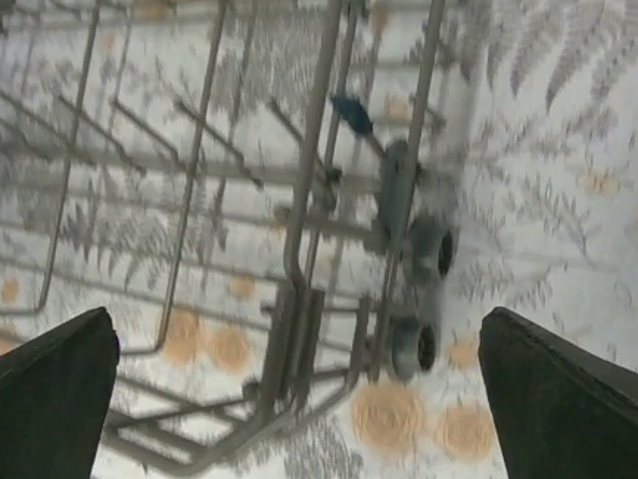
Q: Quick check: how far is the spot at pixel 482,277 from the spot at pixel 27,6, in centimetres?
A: They're about 43.5 cm apart.
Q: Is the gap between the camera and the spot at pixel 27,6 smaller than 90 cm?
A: Yes.
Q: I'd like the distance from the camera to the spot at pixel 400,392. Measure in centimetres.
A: The depth is 33.0 cm.
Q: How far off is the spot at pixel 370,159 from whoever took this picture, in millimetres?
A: The spot at pixel 370,159 sits about 354 mm away.
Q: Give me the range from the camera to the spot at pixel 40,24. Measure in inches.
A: Estimated at 20.0 in.
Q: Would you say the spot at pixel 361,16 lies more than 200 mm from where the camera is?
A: Yes.
